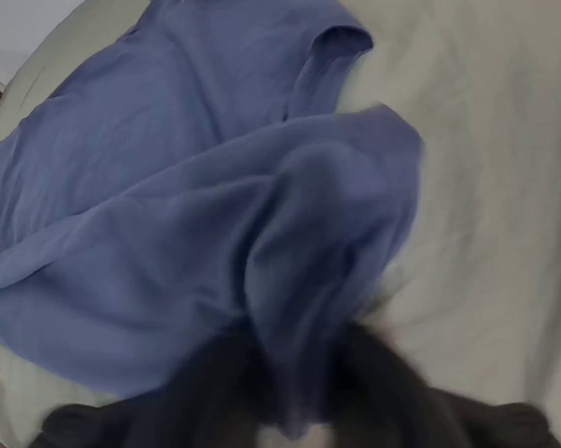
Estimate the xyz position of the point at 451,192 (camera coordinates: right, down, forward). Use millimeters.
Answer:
(80, -14, 116)

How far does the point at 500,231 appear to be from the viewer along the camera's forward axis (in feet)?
0.338

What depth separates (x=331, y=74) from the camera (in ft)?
0.500

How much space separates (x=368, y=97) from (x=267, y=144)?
67mm

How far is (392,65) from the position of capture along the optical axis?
5.70 inches

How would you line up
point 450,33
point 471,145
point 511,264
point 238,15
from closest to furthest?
point 511,264, point 471,145, point 450,33, point 238,15

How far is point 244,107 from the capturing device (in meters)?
0.162

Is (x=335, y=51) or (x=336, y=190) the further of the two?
(x=335, y=51)

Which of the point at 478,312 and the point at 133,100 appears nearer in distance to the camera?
the point at 478,312

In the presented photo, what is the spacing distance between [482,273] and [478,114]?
3.38 inches

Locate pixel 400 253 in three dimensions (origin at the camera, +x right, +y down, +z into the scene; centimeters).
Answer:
(5.2, 1.4, 11.7)

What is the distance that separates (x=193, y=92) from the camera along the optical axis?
17.9 centimetres

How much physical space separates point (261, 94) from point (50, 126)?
0.269 metres

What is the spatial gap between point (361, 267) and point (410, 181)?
4.7cm

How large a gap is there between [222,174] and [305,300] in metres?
0.069

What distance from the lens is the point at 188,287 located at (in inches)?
5.20

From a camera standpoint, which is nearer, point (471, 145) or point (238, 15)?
point (471, 145)

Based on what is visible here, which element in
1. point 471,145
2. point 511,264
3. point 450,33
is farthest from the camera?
point 450,33

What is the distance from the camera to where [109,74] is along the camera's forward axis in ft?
0.745

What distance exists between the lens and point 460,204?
0.370 ft

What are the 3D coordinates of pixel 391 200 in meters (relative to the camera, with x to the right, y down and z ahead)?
(0.048, -0.010, 0.115)

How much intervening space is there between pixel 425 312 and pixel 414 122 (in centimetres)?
9.5

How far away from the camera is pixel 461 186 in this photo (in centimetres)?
11.5
